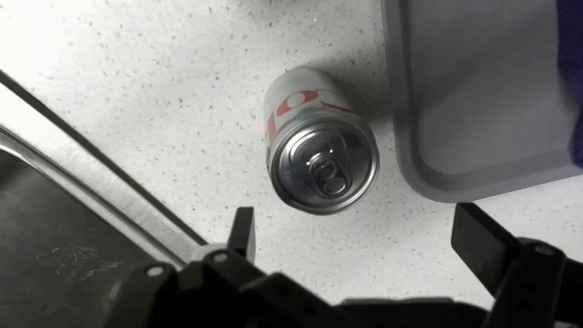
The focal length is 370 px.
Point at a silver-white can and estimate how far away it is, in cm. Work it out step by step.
Location: (320, 146)
Edges: (270, 177), (354, 110)
Span in pixels = sqrt((354 - 270)^2 + (177 - 110)^2) = 107 px
True span ≈ 5.0 cm
Distance from the camera = focal length * true span / span in pixels = 370 * 5.0 / 107 = 17.3 cm
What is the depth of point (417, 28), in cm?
24.8
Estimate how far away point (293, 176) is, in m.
0.175
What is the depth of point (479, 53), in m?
0.259
